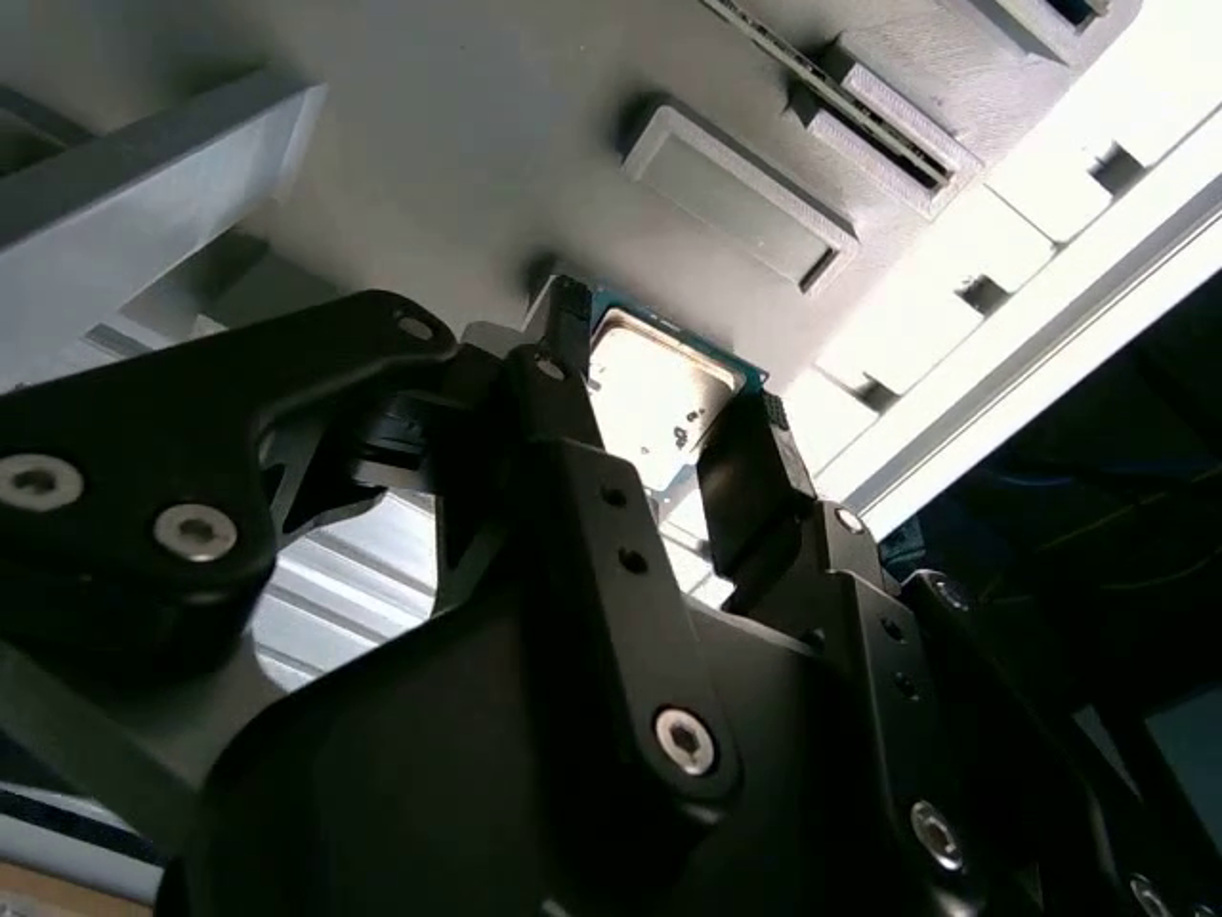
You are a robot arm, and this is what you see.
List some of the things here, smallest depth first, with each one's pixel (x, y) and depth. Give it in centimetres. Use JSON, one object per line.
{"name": "gray plastic slot holder", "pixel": [961, 167], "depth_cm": 15.2}
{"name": "gray plastic slot holder", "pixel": [728, 190], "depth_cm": 17.4}
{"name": "white aluminum profile", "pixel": [1159, 241], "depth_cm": 19.0}

